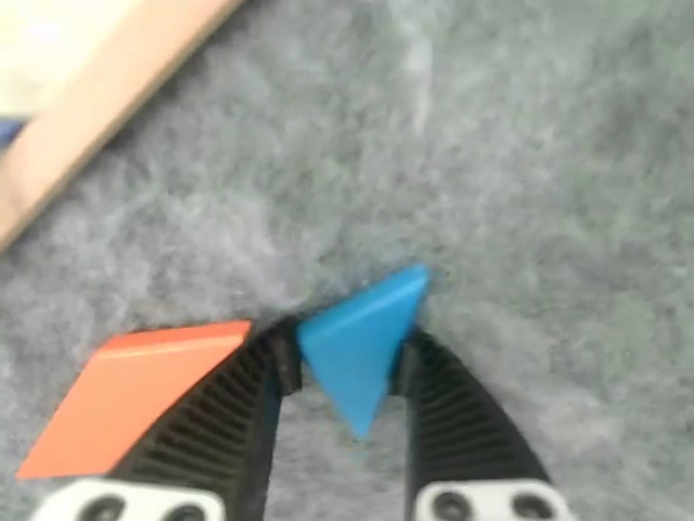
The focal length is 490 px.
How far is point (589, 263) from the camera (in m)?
0.119
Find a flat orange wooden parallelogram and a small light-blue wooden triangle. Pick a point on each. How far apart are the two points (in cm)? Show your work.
Flat orange wooden parallelogram: at (130, 391), depth: about 12.1 cm
Small light-blue wooden triangle: at (362, 314), depth: about 11.5 cm
Difference in the image plane: about 6.0 cm
Depth difference = 12.1 - 11.5 = 0.6 cm
Distance = sqrt(difference in the image plane^2 + depth difference^2) = sqrt(6.0^2 + 0.6^2) = 6.0 cm
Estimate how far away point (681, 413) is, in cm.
13.8
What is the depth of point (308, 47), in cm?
9.7
